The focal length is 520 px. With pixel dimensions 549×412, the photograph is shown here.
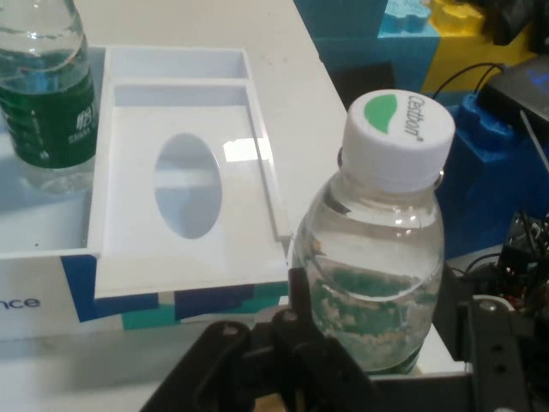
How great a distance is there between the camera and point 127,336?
320 millimetres

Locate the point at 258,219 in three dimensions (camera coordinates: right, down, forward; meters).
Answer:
(-0.010, 0.008, 0.302)

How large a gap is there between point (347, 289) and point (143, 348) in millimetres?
188

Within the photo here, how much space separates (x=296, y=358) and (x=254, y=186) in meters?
0.210

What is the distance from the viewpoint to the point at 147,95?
0.365 metres

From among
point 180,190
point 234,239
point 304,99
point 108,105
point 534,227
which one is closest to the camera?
point 234,239

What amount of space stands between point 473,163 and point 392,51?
37.0cm

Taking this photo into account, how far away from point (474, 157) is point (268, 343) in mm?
848

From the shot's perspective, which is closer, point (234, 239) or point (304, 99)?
point (234, 239)

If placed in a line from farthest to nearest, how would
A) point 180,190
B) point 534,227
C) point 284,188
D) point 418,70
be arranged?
point 418,70, point 534,227, point 284,188, point 180,190

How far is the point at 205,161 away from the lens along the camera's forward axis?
1.091 feet

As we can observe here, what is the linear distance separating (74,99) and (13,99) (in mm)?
35

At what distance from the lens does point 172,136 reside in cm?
34.0

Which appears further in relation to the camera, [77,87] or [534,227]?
[534,227]

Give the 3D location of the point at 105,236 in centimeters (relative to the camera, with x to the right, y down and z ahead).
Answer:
(-8.9, 1.7, 27.6)

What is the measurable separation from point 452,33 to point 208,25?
0.768m

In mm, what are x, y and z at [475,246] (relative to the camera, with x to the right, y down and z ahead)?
(411, 85, 1071)

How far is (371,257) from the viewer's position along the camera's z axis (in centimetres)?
16.5

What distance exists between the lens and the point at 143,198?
29.8 cm

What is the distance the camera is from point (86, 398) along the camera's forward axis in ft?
0.957

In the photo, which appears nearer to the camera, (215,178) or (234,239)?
(234,239)

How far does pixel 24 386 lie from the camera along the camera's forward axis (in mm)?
291

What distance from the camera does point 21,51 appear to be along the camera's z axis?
11.77 inches
